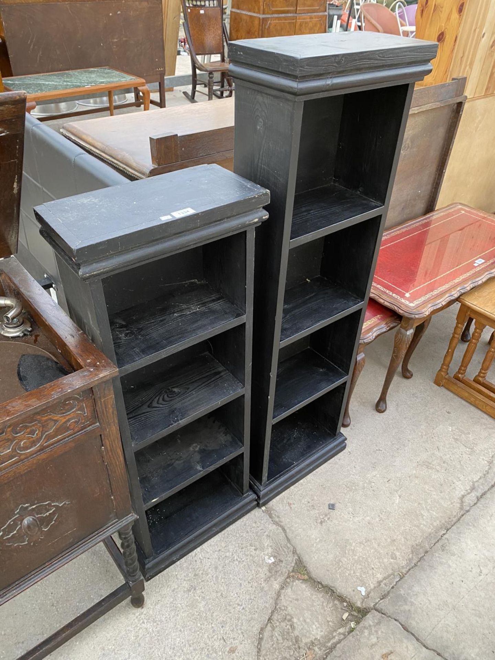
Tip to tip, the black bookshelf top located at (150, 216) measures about 45 centimetres.
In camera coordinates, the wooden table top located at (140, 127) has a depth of 223 centimetres.
